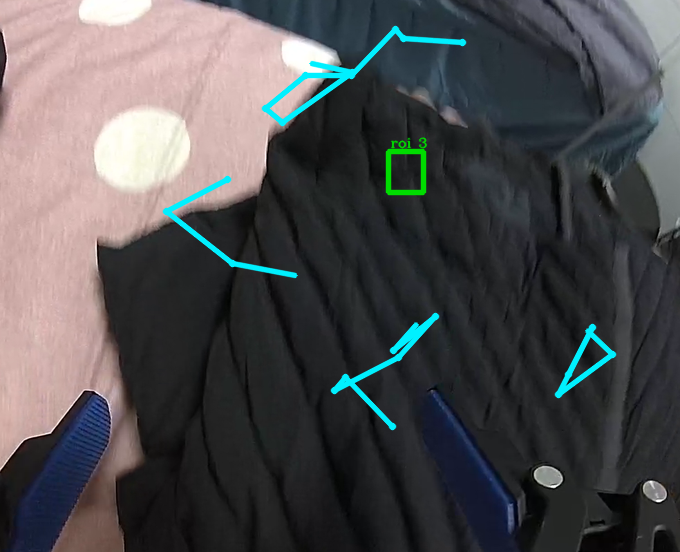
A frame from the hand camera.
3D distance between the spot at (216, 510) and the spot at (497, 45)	81.4 centimetres
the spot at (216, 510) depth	17.1 centimetres
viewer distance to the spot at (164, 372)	19.5 centimetres
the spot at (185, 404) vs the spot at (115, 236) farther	the spot at (115, 236)
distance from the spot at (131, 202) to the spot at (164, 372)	12.1 centimetres
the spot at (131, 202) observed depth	24.9 centimetres
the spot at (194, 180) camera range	27.1 centimetres
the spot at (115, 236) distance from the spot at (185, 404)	11.9 centimetres
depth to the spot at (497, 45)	67.0 centimetres
